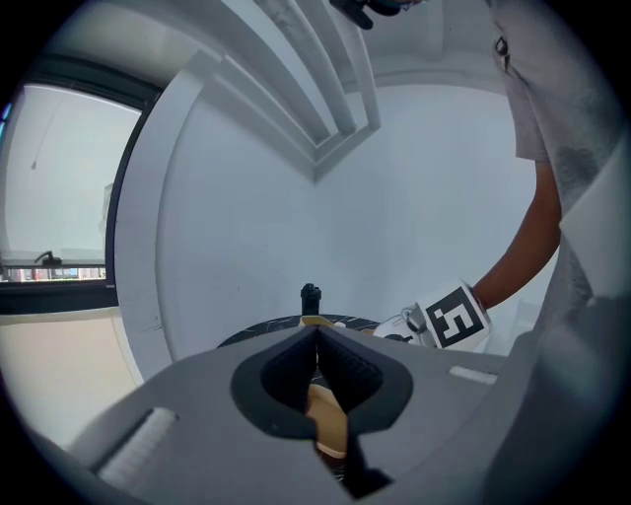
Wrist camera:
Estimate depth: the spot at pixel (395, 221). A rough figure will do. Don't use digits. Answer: thirty-three inches
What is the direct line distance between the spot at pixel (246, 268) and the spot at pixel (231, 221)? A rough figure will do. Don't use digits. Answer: eight inches
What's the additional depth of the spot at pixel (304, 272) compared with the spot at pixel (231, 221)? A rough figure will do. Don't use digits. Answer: nineteen inches
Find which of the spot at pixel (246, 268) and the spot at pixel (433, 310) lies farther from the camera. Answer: the spot at pixel (246, 268)
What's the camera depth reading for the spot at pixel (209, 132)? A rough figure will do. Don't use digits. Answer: fifteen inches
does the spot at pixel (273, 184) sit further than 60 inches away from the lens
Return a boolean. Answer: false
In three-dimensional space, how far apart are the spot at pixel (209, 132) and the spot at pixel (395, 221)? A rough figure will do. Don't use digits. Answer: forty inches
